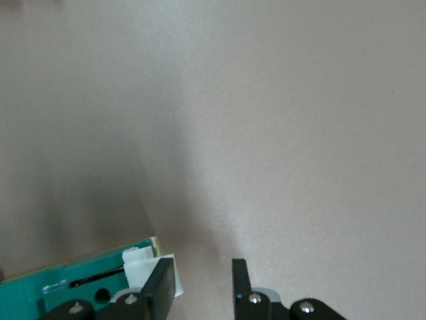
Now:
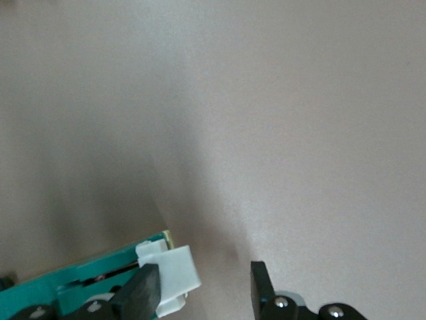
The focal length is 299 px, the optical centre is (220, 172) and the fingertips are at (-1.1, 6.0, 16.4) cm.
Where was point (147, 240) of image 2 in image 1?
[134, 246]
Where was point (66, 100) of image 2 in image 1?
[65, 105]
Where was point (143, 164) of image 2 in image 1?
[136, 171]
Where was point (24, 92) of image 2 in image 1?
[24, 94]
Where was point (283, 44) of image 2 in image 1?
[276, 64]
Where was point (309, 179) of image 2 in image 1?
[294, 195]
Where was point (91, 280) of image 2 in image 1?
[77, 282]
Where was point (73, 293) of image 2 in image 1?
[59, 293]
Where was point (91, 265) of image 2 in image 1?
[79, 267]
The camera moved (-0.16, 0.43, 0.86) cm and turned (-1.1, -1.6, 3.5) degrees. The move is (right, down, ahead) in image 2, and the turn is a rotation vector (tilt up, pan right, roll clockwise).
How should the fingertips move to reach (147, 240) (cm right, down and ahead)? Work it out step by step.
Match in image 1: (134, 246)
Lens distortion: small
With the camera's turn undone = (134, 246) rotated by (1.1, 1.6, -3.5) degrees = (148, 244)
Shift in y = 244 - 240 = 4 px, too small to triangulate
Depth by eye ~ 18.0 cm
Right of the camera = (x - centre x) * depth / focal length = (147 - 220) * 18.0 / 299 = -4.4 cm
Down from the camera = (y - centre y) * depth / focal length = (240 - 172) * 18.0 / 299 = 4.1 cm
From the fingertips = (right, down, depth) - fingertips = (-4.4, 4.1, 18.0) - (-1.1, 6.0, 16.4) = (-3.3, -1.9, 1.6) cm
Would the fingertips close on that exact spot? no
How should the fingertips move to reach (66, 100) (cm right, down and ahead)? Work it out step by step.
Match in image 1: (65, 105)
Lens distortion: small
With the camera's turn undone = (65, 105) rotated by (1.1, 1.6, -3.5) degrees = (71, 109)
Shift in y = 109 - 100 = 9 px, too small to triangulate
Depth by eye ~ 21.2 cm
Right of the camera = (x - centre x) * depth / focal length = (66 - 220) * 21.2 / 299 = -10.9 cm
Down from the camera = (y - centre y) * depth / focal length = (100 - 172) * 21.2 / 299 = -5.1 cm
From the fingertips = (right, down, depth) - fingertips = (-10.9, -5.1, 21.2) - (-1.1, 6.0, 16.4) = (-9.8, -11.1, 4.8) cm
Would the fingertips close on that exact spot? no
